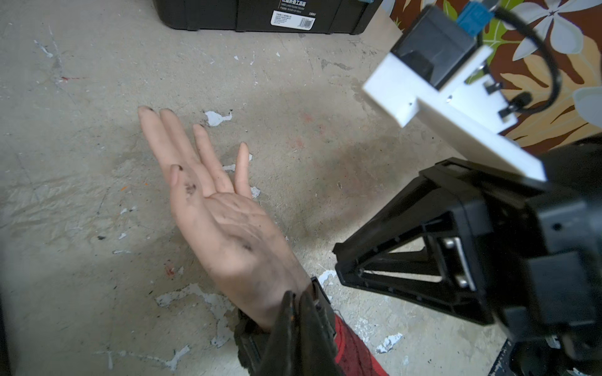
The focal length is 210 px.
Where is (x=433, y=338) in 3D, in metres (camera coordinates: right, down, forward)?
(0.149, 0.159, 0.233)

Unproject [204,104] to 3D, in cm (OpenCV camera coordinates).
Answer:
(-11.4, -9.0, 25.3)

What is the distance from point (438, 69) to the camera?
10.2 centimetres

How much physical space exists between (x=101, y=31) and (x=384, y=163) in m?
0.395

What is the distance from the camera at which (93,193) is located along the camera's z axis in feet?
0.588

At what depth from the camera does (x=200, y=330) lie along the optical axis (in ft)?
0.548

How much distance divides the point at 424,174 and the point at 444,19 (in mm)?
84

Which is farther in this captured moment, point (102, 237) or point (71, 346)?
point (102, 237)

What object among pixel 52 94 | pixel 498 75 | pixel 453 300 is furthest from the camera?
pixel 498 75

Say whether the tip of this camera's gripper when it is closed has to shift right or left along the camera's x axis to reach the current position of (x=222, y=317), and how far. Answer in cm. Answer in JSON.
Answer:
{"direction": "left", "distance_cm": 6.4}

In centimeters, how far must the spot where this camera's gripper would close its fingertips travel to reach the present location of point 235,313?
11.3

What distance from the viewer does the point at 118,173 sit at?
0.192 m

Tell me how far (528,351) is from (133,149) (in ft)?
1.646

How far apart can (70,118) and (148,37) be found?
138mm

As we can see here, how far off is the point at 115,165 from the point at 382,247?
0.235 metres

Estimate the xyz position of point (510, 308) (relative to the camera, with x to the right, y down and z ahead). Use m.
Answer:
(0.094, 0.052, 0.094)

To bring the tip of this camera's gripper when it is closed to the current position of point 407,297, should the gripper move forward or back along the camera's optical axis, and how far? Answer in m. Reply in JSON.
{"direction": "forward", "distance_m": 0.028}

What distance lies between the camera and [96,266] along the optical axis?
0.161 m

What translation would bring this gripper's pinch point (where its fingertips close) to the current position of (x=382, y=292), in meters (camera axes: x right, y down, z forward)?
(0.051, 0.011, 0.034)

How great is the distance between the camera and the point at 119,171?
0.192m

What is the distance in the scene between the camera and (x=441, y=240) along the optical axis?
0.353 ft

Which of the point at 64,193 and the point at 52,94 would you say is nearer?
the point at 64,193

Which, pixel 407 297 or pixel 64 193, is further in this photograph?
pixel 64 193

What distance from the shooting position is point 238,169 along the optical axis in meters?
0.203

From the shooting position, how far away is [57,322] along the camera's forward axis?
0.468 ft

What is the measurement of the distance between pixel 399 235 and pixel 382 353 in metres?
0.161

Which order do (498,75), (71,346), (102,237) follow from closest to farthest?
(71,346) → (102,237) → (498,75)
